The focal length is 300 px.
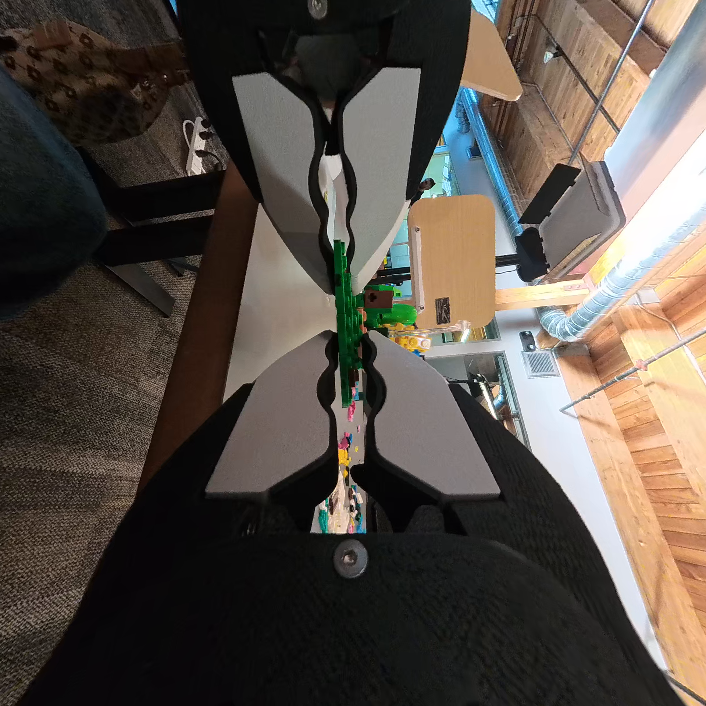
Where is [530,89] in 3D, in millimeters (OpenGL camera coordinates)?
(2834, 4211, -4740)

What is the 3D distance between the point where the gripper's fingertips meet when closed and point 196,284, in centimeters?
10.1

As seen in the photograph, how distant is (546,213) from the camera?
0.962m

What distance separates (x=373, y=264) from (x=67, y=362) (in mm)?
921

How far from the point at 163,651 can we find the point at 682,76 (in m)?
2.884

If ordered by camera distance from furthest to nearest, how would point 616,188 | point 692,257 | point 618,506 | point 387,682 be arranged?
point 618,506, point 692,257, point 616,188, point 387,682

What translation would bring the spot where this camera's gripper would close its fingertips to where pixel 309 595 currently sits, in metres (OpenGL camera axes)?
(-0.006, -0.045, 0.099)

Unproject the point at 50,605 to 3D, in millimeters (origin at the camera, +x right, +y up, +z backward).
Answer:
(-665, -557, -652)

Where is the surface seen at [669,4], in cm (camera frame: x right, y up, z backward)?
(275.5, 303.0, -257.6)

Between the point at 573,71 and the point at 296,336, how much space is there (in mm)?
5808

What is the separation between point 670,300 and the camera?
2788mm

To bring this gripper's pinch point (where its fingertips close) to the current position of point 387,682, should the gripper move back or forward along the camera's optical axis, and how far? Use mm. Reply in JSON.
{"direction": "back", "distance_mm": 107}

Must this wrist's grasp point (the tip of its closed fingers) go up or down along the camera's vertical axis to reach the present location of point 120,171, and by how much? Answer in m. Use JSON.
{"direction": "up", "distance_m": 0.556}

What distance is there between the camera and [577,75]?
373.4 centimetres

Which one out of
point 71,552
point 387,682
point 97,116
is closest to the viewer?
point 387,682

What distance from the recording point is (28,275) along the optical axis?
238mm

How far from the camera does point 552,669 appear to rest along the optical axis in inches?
1.54

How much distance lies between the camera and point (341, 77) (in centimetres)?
11.3

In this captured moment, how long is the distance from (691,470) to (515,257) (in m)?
2.773

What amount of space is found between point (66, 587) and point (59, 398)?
1.430 ft

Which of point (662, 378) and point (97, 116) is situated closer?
point (97, 116)

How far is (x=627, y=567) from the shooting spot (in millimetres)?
3083

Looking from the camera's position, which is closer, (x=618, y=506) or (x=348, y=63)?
(x=348, y=63)

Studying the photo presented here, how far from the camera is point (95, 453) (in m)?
0.775

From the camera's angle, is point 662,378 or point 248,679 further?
point 662,378

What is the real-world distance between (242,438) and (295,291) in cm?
20.4

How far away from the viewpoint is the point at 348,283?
132mm
